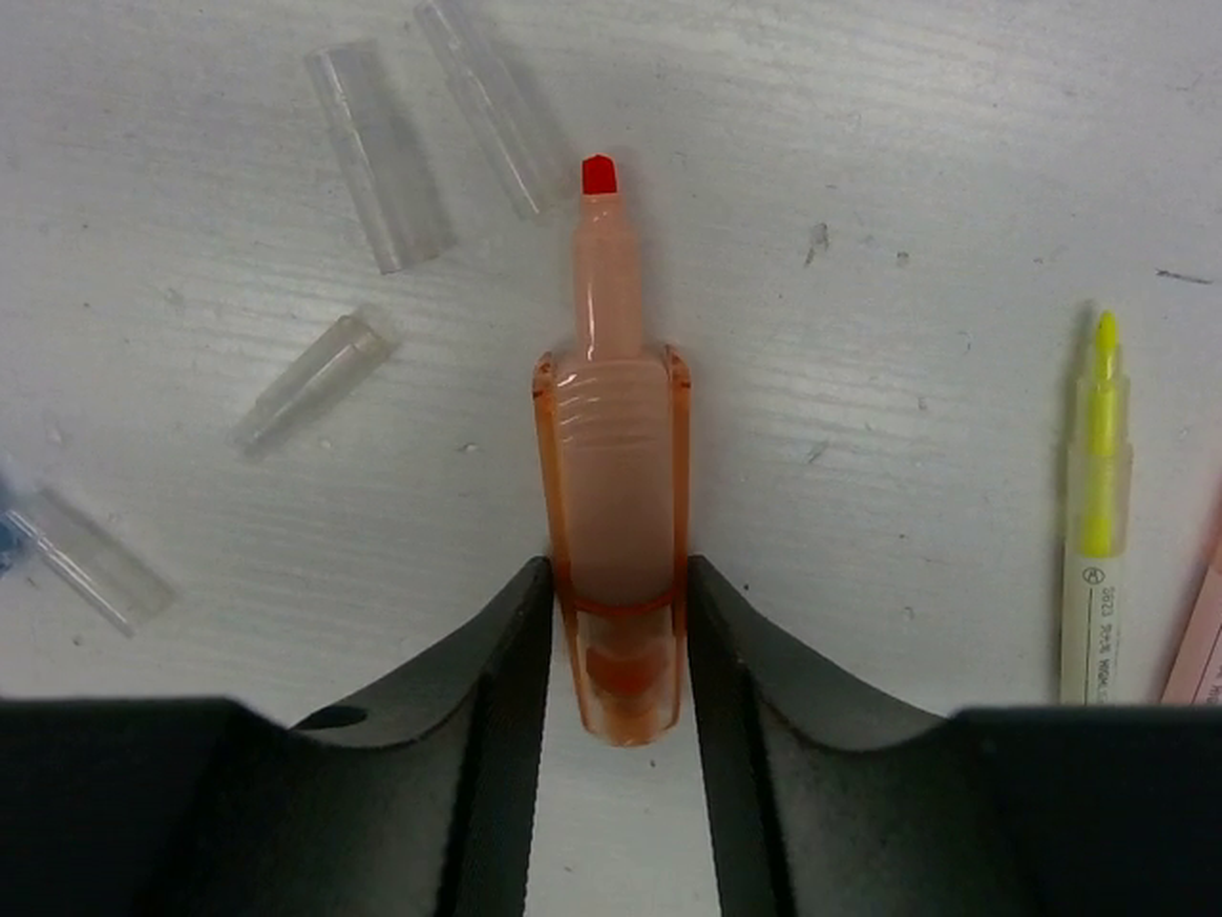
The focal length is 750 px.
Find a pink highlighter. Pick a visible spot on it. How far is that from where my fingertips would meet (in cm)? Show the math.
Where the fingertips would meet: pixel (618, 560), depth: about 14.9 cm
Pink highlighter: pixel (613, 400), depth: about 12.5 cm
Forward = object depth - fingertip depth = 12.5 - 14.9 = -2.4 cm
Right of the fingertips: about -0.1 cm
Down from the fingertips: about -3.0 cm
Total distance = sqrt(forward^2 + right^2 + down^2) = sqrt((-2.4)^2 + (-0.1)^2 + (-3.0)^2) = 3.8 cm
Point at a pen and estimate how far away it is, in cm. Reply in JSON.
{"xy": [1100, 453], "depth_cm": 13.3}
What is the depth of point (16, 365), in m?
0.135
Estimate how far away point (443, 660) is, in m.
0.095
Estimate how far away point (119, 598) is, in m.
0.155
